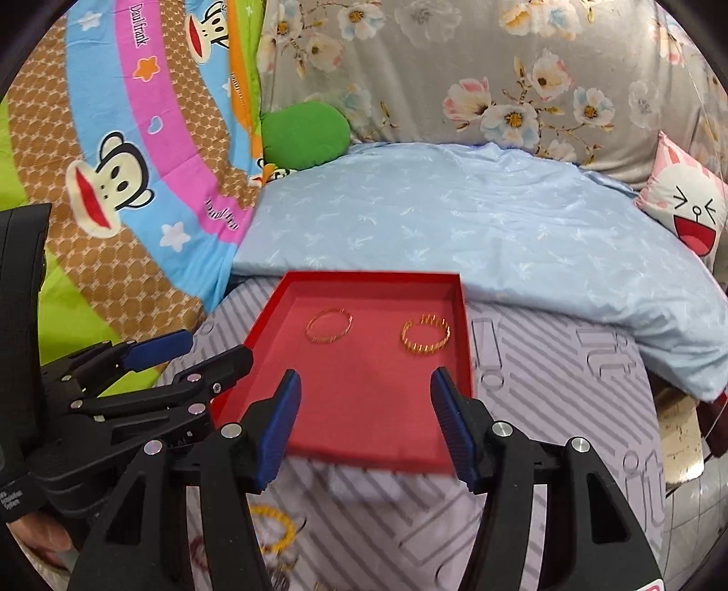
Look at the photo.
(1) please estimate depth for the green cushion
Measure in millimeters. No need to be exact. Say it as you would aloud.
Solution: eight hundred forty-one millimetres
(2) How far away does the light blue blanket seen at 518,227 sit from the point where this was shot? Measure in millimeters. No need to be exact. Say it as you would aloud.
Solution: four hundred fifty-five millimetres
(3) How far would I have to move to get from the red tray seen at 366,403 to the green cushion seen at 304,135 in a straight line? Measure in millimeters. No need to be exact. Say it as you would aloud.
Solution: nine hundred nineteen millimetres
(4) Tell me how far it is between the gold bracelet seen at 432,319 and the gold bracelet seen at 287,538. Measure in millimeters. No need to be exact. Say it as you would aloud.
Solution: three hundred millimetres
